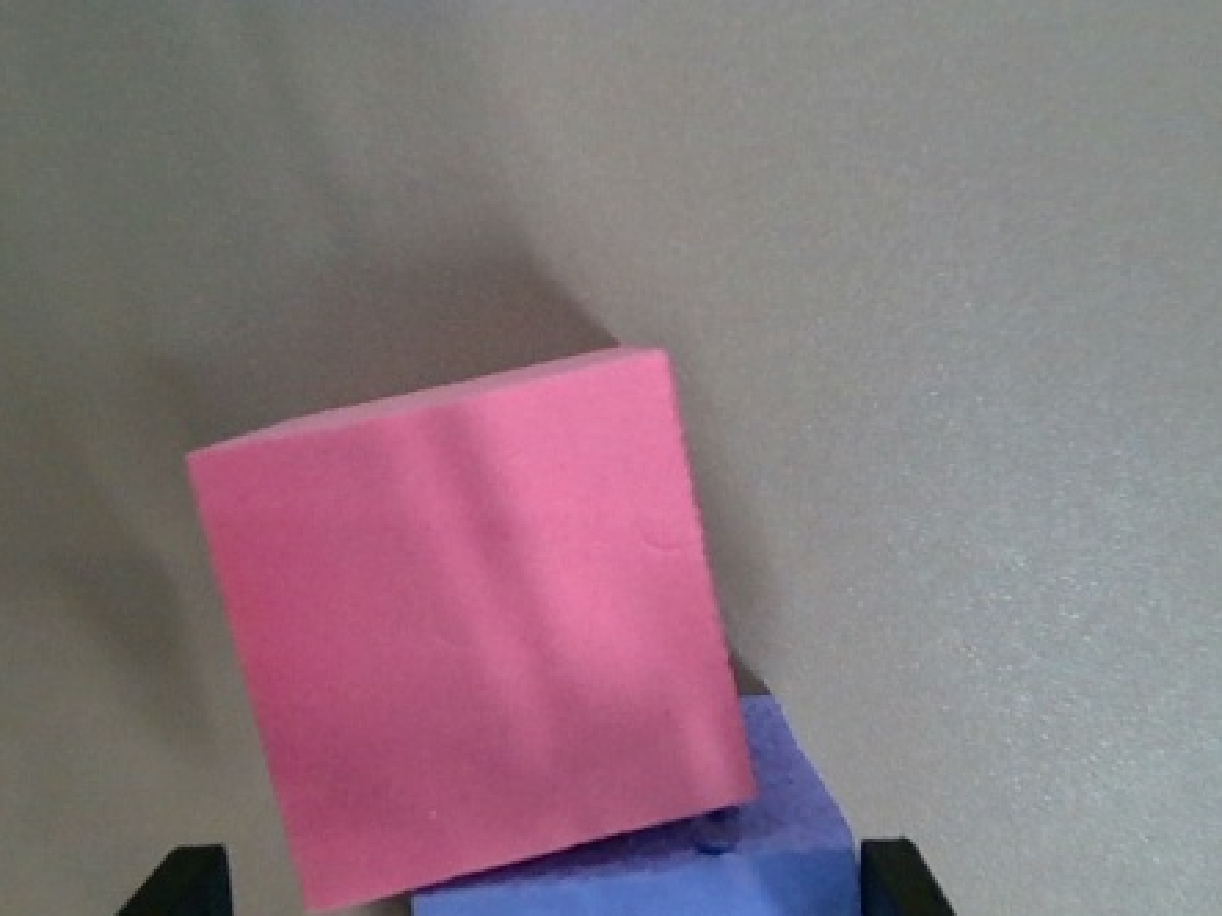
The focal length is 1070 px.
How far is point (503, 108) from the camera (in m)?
0.185
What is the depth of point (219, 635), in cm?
20.0
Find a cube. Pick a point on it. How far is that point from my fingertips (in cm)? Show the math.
Where the fingertips would meet: pixel (548, 856), depth ≈ 16.4 cm
Cube: pixel (462, 572), depth ≈ 13.3 cm
Ahead = object depth - fingertip depth = 13.3 - 16.4 = -3.1 cm
Right of the fingertips ≈ -0.9 cm
Down from the fingertips ≈ -4.7 cm
Straight-line distance = sqrt(ahead^2 + right^2 + down^2) = sqrt((-3.1)^2 + (-0.9)^2 + (-4.7)^2) = 5.7 cm
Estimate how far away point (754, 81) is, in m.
0.183
